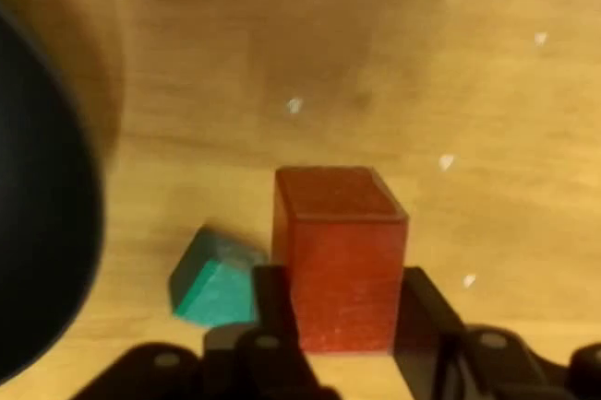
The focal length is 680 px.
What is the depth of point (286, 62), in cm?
25.0
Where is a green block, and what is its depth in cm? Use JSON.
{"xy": [210, 287], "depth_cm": 27.4}
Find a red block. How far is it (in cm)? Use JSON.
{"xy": [341, 219], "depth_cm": 15.5}
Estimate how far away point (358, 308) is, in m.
0.162
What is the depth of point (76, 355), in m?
0.316
